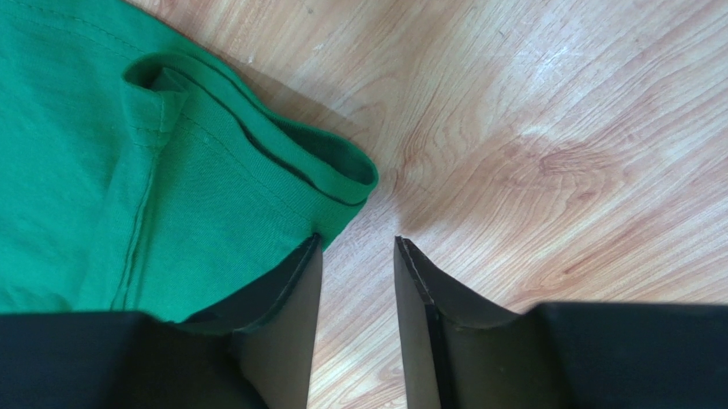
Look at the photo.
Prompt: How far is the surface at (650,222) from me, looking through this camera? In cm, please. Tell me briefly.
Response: Close to 13.6 cm.

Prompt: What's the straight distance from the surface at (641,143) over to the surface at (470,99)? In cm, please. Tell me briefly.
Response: 5.8 cm

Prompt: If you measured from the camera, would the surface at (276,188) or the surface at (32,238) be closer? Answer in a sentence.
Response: Pretty sure it's the surface at (276,188).

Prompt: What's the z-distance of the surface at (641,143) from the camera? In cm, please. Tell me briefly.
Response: Approximately 12.3 cm.

